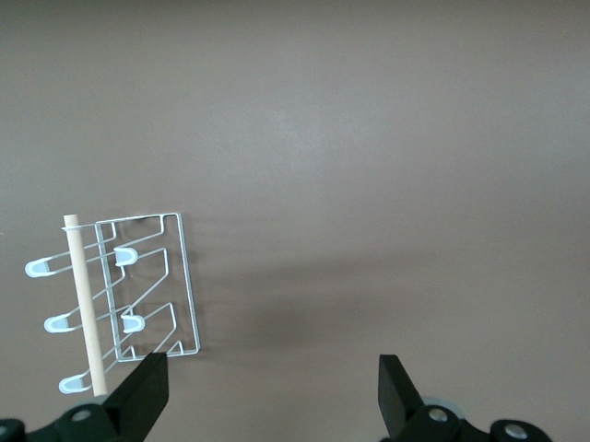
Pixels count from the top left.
> Can you tell how far pixel (141,427) is from the camera? Round it.
Pixel (141,427) is at a depth of 0.13 m.
> What's the depth to the rack at (129,255)? Round it.
The distance from the camera to the rack at (129,255) is 0.40 m.
> Quick one: depth of pixel (100,202)? Round it.
From the viewpoint of this photo, pixel (100,202) is 0.54 m away.
